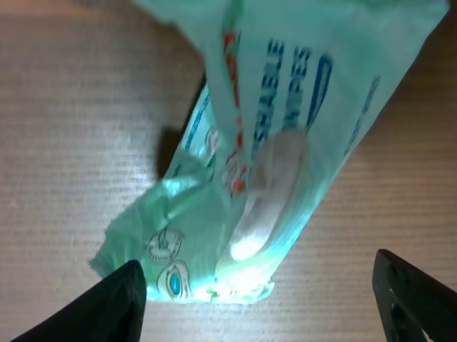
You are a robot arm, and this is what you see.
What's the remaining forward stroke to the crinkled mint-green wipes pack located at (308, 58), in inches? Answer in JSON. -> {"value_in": 0.8}
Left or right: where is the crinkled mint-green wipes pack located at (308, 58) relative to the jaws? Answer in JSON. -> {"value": "right"}
